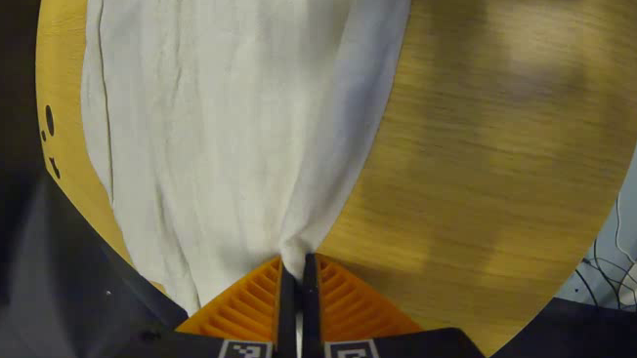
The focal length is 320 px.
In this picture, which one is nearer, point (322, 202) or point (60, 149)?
point (322, 202)

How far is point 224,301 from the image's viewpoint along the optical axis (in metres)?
0.11

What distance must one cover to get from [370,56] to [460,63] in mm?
31

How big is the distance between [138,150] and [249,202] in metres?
0.11

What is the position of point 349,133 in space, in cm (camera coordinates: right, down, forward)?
(1.1, -1.9, 11.1)

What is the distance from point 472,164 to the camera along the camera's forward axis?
0.10 metres

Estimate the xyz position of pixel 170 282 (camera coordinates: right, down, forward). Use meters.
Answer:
(-0.121, 0.105, 0.232)

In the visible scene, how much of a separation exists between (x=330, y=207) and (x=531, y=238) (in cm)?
8.2

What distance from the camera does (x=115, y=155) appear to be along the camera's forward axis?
0.720 feet

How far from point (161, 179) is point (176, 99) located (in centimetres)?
6.4

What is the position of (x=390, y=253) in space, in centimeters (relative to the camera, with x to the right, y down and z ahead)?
(3.0, 3.6, 12.6)

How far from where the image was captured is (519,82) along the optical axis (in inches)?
3.09

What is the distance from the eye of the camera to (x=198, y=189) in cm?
17.0

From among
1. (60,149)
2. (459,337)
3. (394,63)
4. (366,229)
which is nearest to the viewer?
(459,337)

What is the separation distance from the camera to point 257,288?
117 mm

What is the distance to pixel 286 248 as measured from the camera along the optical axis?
0.14m

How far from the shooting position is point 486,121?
0.09 meters

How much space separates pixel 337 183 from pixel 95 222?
0.35m

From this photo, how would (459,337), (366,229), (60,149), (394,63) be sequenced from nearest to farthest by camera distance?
(459,337)
(394,63)
(366,229)
(60,149)

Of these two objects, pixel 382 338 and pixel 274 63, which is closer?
pixel 382 338

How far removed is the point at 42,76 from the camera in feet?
1.17

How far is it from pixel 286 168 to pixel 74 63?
0.31 meters

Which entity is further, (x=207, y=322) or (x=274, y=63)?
(x=274, y=63)
